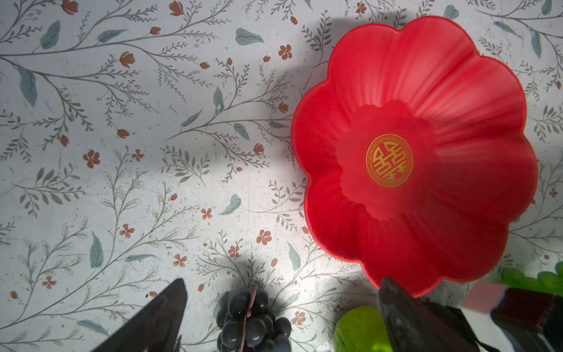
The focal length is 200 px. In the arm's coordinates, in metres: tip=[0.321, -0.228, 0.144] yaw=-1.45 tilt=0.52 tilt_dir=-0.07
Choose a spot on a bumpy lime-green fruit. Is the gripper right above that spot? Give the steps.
Bumpy lime-green fruit: pixel (360, 334)
Where the gripper would land: (267, 230)
Gap right in the image ≈ 0.087 m
Gap up in the image ≈ -0.087 m
Image right, in the arm's axes = (cos(yaw), sin(yaw)) = (cos(-1.45), sin(-1.45)) = (0.121, -0.993)
Image up, in the arm's axes = (-sin(yaw), cos(yaw)) = (0.993, 0.121)
Move = gap right * image right + gap up * image up = 0.087 * (0.121, -0.993) + (-0.087) * (0.993, 0.121) = (-0.076, -0.097) m
New position = tip + move = (0.321, -0.228) + (-0.076, -0.097) = (0.245, -0.325) m
Distance to move = sqrt((-0.076)^2 + (-0.097)^2) = 0.123 m
Lined up (within 0.02 m)? 0.123 >= 0.02, so no
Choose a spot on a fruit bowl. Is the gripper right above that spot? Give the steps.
Fruit bowl: pixel (415, 155)
Where the gripper would land: (267, 230)
Gap right in the image ≈ 0.180 m
Gap up in the image ≈ 0.080 m
Image right, in the arm's axes = (cos(yaw), sin(yaw)) = (cos(-1.45), sin(-1.45)) = (0.121, -0.993)
Image up, in the arm's axes = (-sin(yaw), cos(yaw)) = (0.993, 0.121)
Move = gap right * image right + gap up * image up = 0.180 * (0.121, -0.993) + 0.080 * (0.993, 0.121) = (0.101, -0.169) m
New position = tip + move = (0.321, -0.228) + (0.101, -0.169) = (0.422, -0.397) m
Distance to move = sqrt(0.101^2 + (-0.169)^2) = 0.197 m
Lined up (within 0.02 m)? 0.197 >= 0.02, so no
